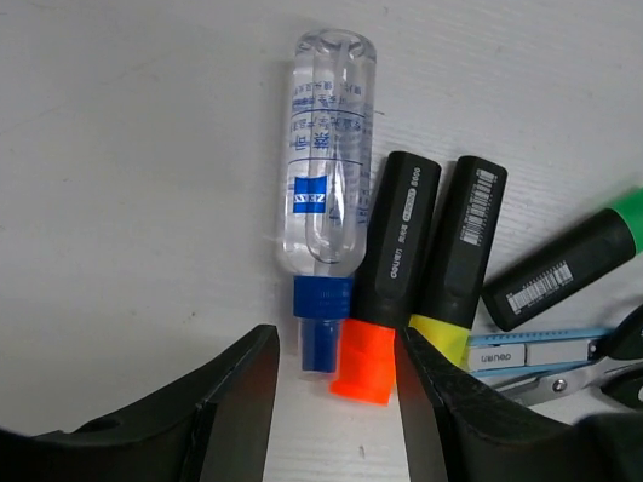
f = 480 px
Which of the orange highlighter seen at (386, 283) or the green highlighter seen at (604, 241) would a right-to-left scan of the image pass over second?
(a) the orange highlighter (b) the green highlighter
a
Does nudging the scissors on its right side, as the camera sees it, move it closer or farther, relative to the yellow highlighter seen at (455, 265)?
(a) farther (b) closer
b
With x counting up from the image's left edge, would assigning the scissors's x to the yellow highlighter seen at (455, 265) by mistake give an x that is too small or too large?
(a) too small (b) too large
b
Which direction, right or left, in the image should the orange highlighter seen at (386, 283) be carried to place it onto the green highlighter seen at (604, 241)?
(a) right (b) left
a
